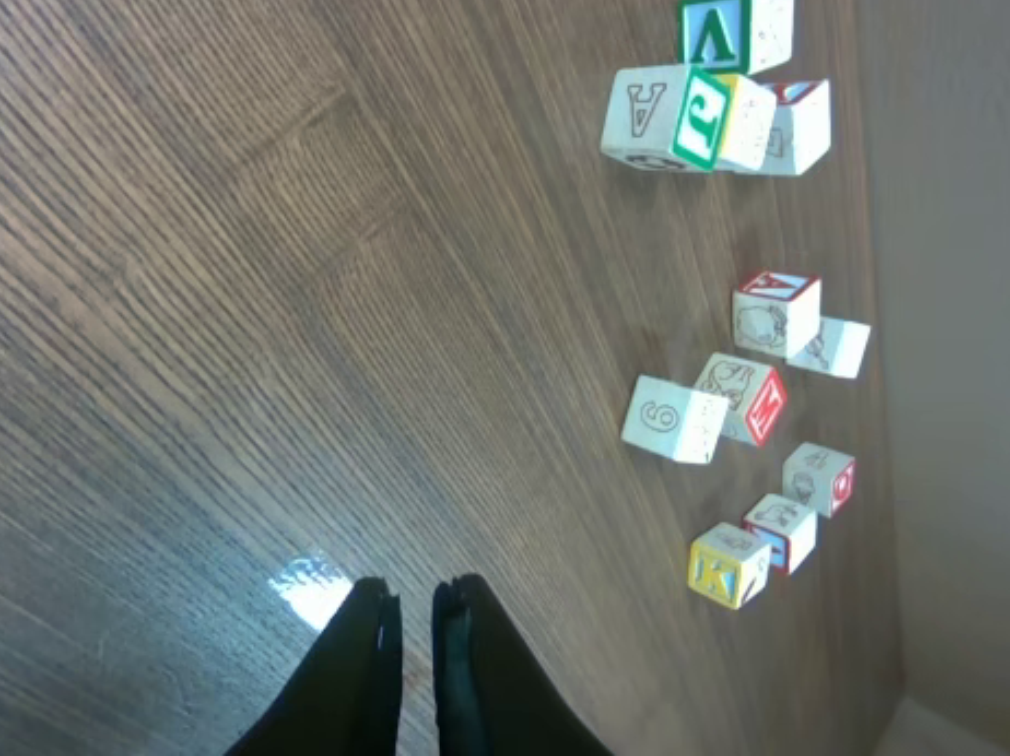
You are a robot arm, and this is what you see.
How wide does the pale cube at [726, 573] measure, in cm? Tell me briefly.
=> For the pale cube at [726, 573], the width is 4.1 cm.
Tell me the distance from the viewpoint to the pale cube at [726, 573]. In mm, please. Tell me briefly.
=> From the viewpoint of this photo, the pale cube at [726, 573] is 370 mm away.
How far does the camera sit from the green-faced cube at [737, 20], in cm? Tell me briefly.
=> Measured from the camera, the green-faced cube at [737, 20] is 25.3 cm away.
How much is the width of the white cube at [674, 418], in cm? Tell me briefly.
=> Width-wise, the white cube at [674, 418] comes in at 3.8 cm.
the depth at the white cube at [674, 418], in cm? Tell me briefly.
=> From the lens, the white cube at [674, 418] is about 29.3 cm away.
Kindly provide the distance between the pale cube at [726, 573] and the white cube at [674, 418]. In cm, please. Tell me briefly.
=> From the pale cube at [726, 573] to the white cube at [674, 418] it is 12.9 cm.
